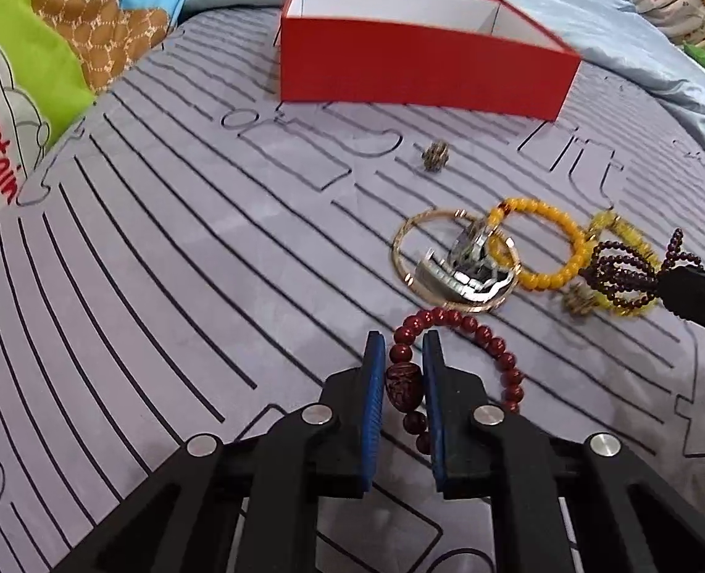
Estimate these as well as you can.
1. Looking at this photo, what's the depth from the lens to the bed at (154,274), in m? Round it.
approximately 0.16 metres
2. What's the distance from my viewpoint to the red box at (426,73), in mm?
approximately 230 millimetres
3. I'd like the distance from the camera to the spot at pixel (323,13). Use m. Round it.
approximately 0.33 metres
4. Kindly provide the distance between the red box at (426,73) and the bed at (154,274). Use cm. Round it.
approximately 21 centimetres
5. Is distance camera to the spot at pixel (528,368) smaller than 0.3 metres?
yes
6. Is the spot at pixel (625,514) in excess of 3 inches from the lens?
no
